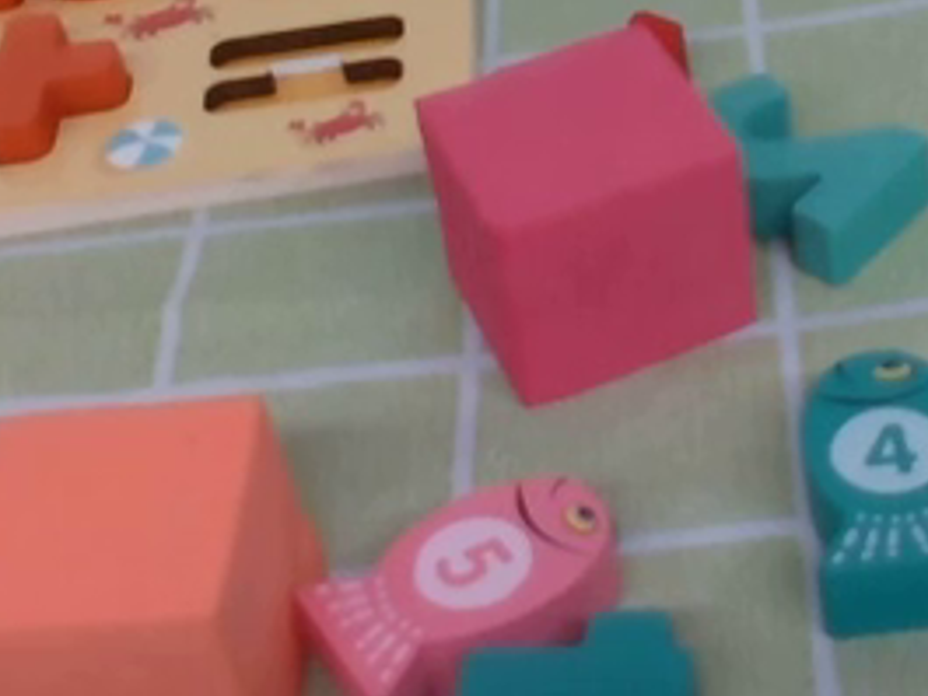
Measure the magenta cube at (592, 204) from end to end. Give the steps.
Actual size ≈ 5.2 cm
Edges: (538, 57), (650, 362)
Size in the image = √((650 − 538)² + (362 − 57)²) = 325 px
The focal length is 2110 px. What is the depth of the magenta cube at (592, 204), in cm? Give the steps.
Depth = focal length × actual size ÷ size in the image = 2110 × 5.2 ÷ 325 = 33.8 cm
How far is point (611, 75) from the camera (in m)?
0.331
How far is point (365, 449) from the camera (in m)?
0.325
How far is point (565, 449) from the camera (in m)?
0.320
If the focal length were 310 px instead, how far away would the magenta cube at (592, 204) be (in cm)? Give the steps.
Depth = focal length × actual size ÷ size in the image = 310 × 5.2 ÷ 325 = 5.0 cm
